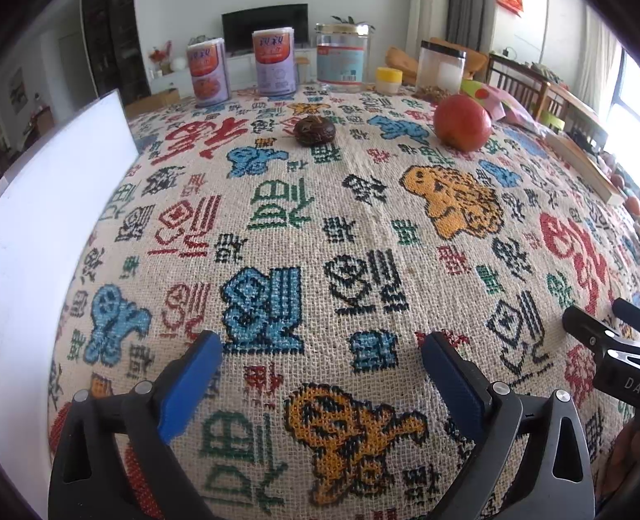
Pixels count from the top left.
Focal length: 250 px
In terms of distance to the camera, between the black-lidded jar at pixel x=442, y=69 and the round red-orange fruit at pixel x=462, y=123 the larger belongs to the black-lidded jar.
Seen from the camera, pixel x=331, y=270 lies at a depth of 14cm.
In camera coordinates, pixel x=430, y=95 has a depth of 35cm.
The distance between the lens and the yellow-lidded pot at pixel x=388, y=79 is 34cm.
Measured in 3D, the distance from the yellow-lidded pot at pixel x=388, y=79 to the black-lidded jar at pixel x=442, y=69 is 10cm.
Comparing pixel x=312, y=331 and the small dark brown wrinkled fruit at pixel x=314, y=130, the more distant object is the small dark brown wrinkled fruit at pixel x=314, y=130.
